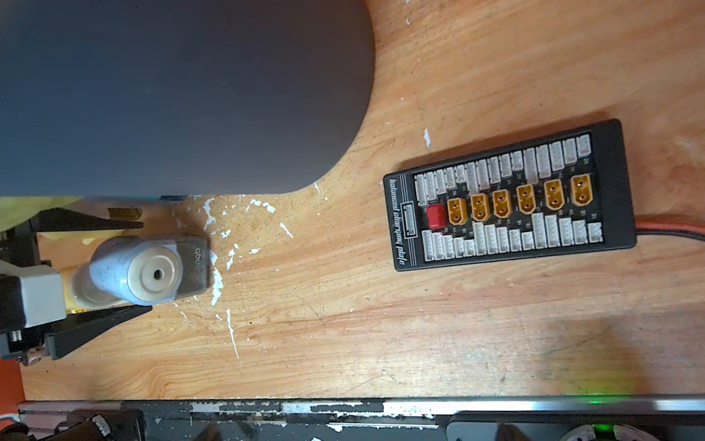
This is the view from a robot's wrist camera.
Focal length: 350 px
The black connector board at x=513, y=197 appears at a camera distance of 21.7 cm.
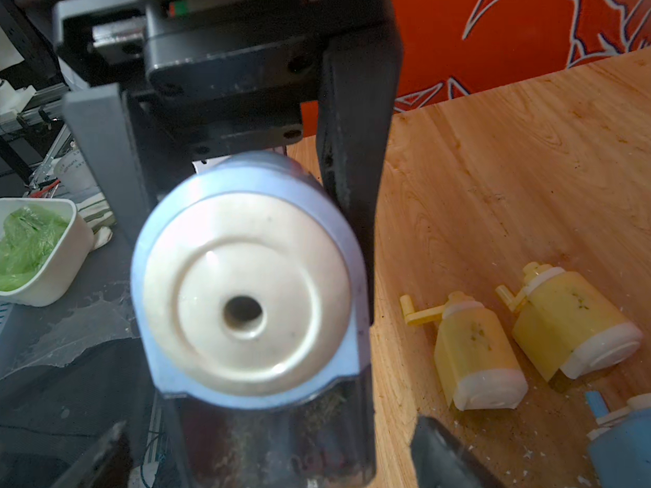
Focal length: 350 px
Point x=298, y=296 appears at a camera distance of 7.2 cm.
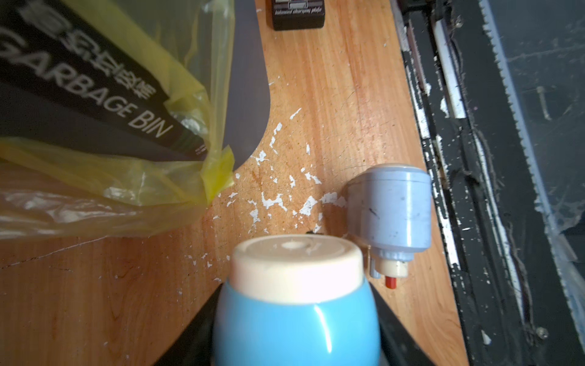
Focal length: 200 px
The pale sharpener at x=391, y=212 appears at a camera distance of 15.4 cm.
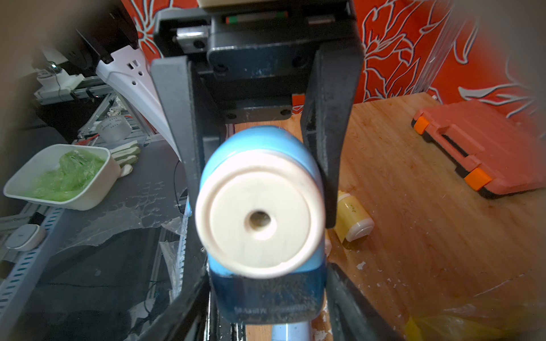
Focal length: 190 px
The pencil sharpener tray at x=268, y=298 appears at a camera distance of 8.2 cm.
